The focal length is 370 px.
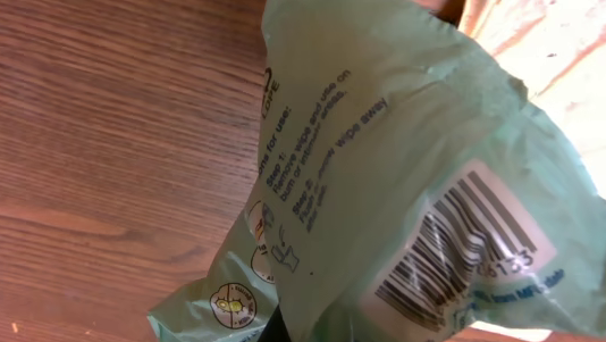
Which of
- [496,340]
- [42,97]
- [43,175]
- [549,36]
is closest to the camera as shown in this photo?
[549,36]

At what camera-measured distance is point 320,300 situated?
0.065m

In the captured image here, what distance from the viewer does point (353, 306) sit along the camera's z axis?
0.062 meters

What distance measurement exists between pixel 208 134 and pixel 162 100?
2.4cm

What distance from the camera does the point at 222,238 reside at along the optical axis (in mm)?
209

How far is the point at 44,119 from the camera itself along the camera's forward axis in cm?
18.0

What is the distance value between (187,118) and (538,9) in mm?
144

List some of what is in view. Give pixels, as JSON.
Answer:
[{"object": "crinkled pale-green plastic packet", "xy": [411, 180]}]

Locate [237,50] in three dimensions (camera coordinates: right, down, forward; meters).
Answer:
(-0.026, -0.048, 0.150)

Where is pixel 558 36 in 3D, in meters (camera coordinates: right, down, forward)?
(0.092, -0.048, 0.128)

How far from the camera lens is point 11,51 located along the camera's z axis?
0.533 ft

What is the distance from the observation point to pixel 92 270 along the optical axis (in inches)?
9.56

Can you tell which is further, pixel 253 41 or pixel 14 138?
pixel 14 138

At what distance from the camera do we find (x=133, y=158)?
0.187m

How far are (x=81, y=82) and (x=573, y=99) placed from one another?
0.206m

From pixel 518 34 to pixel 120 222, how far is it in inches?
8.42

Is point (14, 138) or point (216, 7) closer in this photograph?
point (216, 7)

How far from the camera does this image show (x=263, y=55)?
15.0 centimetres
